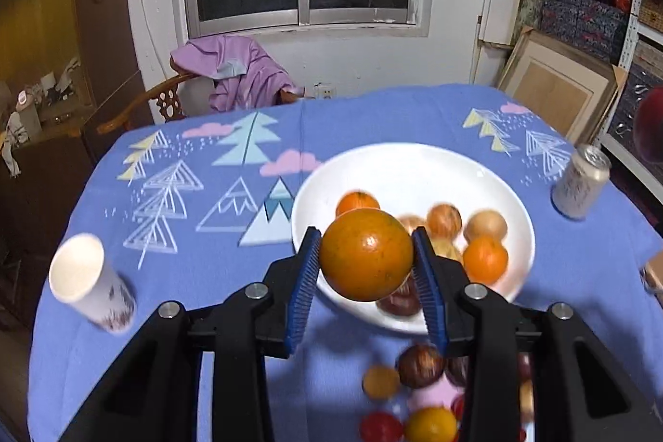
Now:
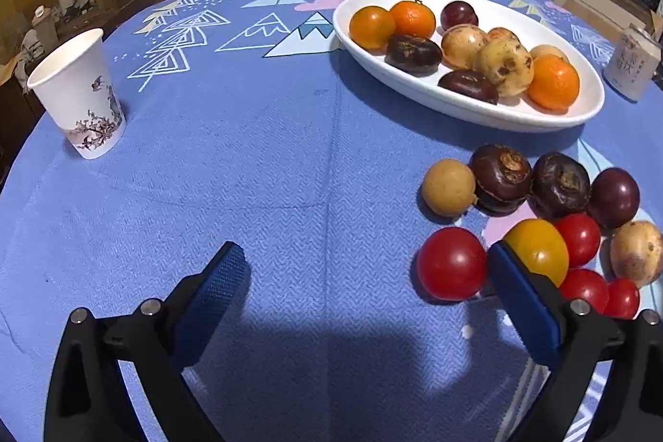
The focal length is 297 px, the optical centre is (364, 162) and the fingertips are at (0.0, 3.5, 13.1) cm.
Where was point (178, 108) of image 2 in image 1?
[177, 298]
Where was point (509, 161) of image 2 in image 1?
[426, 360]
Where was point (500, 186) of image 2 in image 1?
[418, 379]
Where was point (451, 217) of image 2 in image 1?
[383, 398]
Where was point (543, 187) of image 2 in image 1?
[454, 369]
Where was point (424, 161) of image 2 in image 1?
[367, 355]
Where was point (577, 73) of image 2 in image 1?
[506, 253]
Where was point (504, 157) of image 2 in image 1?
[422, 358]
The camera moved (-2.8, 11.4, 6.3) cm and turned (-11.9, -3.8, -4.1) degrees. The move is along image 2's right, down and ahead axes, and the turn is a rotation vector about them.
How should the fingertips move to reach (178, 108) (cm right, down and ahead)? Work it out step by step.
In image 1: (177, 298)
Lens distortion: too large to triangulate
Estimated depth: about 19.8 cm
Right of the camera: about -14.7 cm
Down from the camera: about -4.3 cm
From the fingertips = (right, down, depth) - fingertips = (-14.7, -4.3, 19.8) - (0.0, 3.5, 13.1) = (-14.7, -7.8, 6.7) cm
Between the fingers? no
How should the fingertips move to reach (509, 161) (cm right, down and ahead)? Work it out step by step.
In image 1: (426, 360)
Lens distortion: too large to triangulate
Estimated depth: about 14.8 cm
Right of the camera: about 7.9 cm
Down from the camera: about -0.1 cm
From the fingertips = (right, down, depth) - fingertips = (7.9, -0.1, 14.8) - (0.0, 3.5, 13.1) = (7.9, -3.6, 1.7) cm
Between the fingers? no
